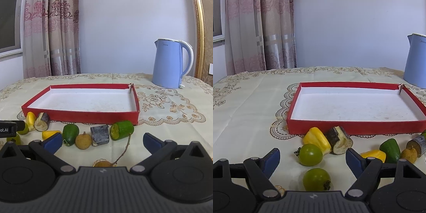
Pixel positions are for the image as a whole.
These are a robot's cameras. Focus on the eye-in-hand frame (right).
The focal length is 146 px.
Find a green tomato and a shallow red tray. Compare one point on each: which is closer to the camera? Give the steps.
Green tomato: at (310, 154), depth ≈ 19.6 cm
Shallow red tray: at (361, 126), depth ≈ 24.5 cm
Comparison: 19.6 < 24.5
Answer: green tomato
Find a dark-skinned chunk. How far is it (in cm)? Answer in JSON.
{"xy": [338, 142], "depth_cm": 21.3}
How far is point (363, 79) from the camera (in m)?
0.53
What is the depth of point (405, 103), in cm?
35.3
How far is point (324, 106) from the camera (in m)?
0.35
